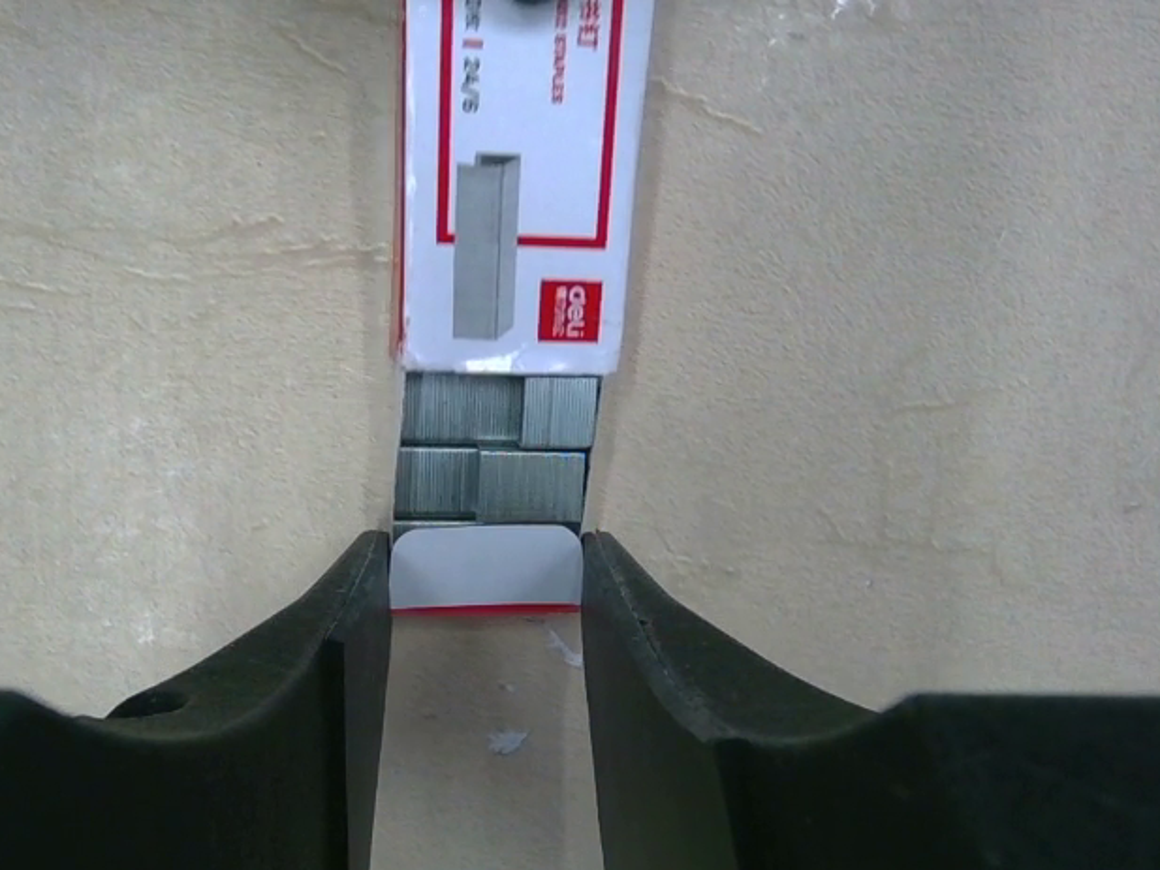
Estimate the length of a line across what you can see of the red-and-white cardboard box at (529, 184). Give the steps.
Physical size: about 3.6 cm
Edge pixels: (403, 181), (634, 188)
Size in the image = sqrt((634 - 403)^2 + (188 - 181)^2) = 231 px
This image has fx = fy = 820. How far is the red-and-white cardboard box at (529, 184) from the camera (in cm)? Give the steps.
Depth = focal length * physical size / size in the image = 820 * 3.6 / 231 = 12.8 cm
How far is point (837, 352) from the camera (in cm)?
15.3
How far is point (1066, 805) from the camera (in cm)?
3.1
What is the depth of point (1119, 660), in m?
0.167
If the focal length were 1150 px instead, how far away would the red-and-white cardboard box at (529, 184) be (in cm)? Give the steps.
Depth = focal length * physical size / size in the image = 1150 * 3.6 / 231 = 17.9 cm
